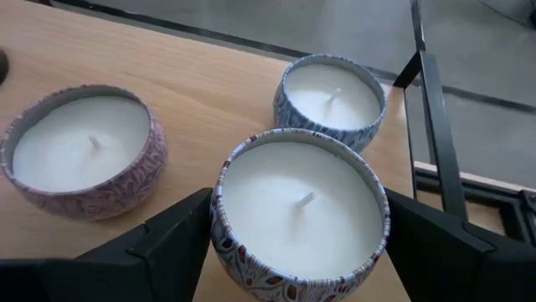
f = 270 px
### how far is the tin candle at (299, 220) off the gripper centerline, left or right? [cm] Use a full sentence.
Centering the tool tip on the tin candle at (299, 220) calls for a sideways translation of 0.2 cm left.

